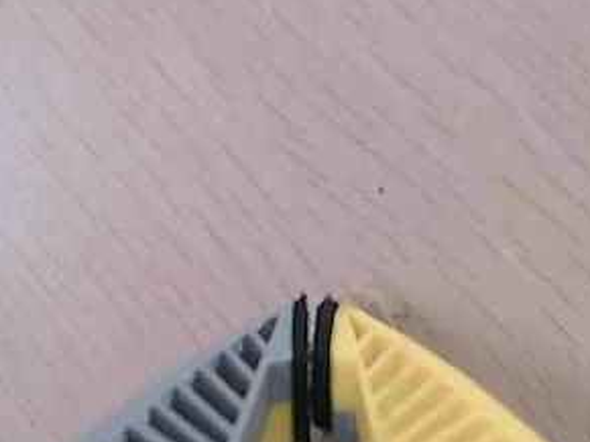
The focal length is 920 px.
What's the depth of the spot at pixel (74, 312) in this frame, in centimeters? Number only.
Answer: 13.9
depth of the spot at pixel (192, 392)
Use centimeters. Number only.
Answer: 10.5
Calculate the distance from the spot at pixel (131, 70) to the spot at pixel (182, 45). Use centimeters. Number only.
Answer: 0.8
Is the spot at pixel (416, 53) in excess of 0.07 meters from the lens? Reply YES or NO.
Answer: YES
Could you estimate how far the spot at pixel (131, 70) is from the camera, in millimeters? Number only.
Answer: 138
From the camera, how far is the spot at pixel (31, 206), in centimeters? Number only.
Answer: 13.9
